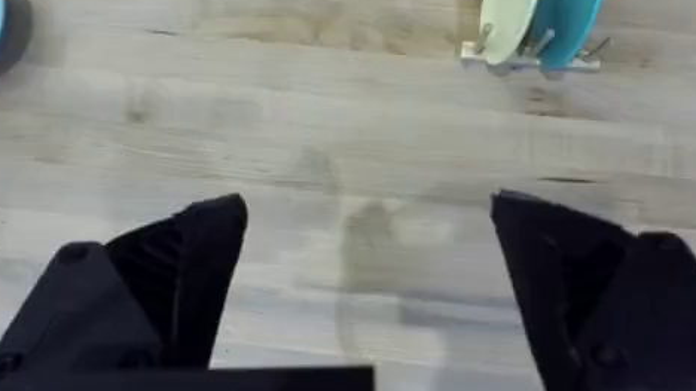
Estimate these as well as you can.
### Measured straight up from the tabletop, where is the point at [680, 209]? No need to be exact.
Its height is 0 centimetres.

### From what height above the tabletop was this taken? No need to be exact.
It's 50 centimetres up.

